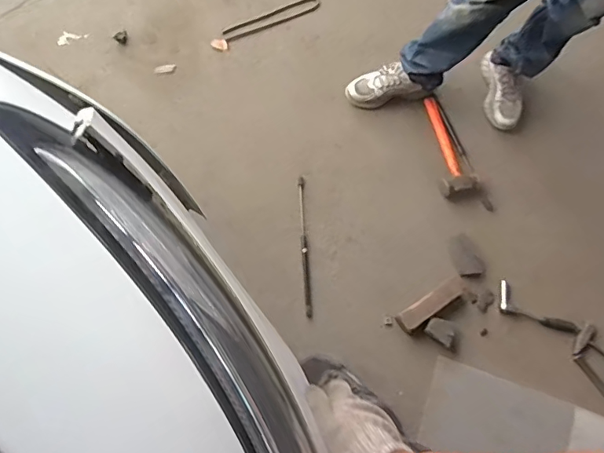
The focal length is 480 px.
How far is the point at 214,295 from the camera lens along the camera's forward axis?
1.416 ft

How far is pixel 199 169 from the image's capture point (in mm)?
1334

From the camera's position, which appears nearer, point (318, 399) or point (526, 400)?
point (318, 399)

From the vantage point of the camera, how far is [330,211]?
1.390 meters

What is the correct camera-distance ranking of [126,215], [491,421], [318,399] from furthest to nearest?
[491,421] → [318,399] → [126,215]

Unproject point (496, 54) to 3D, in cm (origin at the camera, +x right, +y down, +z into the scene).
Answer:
(57.6, -51.8, 147.7)

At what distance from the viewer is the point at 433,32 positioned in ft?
4.178

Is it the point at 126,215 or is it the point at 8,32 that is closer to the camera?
the point at 126,215

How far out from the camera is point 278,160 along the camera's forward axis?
138.7 centimetres

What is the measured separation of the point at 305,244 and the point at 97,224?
987 mm

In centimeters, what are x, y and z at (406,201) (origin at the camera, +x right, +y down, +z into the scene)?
(29.9, -7.5, 142.8)

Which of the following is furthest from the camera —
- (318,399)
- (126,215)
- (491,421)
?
(491,421)

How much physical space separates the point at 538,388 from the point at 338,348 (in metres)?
0.530

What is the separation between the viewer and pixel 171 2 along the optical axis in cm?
152.1

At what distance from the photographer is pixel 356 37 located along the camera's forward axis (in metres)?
1.523

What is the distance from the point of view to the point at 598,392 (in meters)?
1.345

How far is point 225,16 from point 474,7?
2.539 ft

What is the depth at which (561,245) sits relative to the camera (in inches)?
59.10

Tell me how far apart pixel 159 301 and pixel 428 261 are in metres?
1.117

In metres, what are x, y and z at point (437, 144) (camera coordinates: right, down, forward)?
(0.401, -0.246, 1.468)

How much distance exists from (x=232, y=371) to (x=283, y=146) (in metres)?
1.067

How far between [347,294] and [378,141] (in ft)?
1.555

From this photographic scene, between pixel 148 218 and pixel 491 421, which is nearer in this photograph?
pixel 148 218
